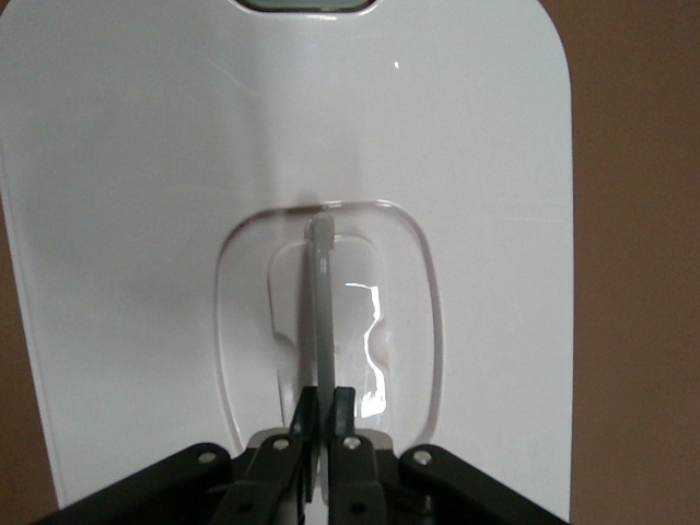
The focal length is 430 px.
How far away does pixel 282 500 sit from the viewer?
0.307 feet

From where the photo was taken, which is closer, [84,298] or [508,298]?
[84,298]

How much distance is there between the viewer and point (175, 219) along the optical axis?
0.16m

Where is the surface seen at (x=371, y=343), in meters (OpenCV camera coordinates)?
(0.008, 0.033, 0.181)

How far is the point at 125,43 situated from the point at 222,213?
67mm

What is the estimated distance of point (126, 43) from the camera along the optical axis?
0.483ft

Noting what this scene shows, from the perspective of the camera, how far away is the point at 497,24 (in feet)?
0.56

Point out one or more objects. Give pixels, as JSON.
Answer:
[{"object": "clear handle", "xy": [322, 307]}]

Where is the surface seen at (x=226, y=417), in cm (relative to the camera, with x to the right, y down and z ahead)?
(-5.3, 6.2, 17.6)

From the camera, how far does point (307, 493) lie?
0.13m

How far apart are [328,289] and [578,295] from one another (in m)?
0.29

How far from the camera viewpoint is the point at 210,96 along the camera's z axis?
0.504 feet

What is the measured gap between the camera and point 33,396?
0.29m

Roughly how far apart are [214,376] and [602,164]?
1.158 ft

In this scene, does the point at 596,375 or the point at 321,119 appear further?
the point at 596,375

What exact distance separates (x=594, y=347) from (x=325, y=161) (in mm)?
332

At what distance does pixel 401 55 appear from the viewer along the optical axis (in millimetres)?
165

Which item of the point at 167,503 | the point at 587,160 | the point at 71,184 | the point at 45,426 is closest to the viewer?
the point at 167,503
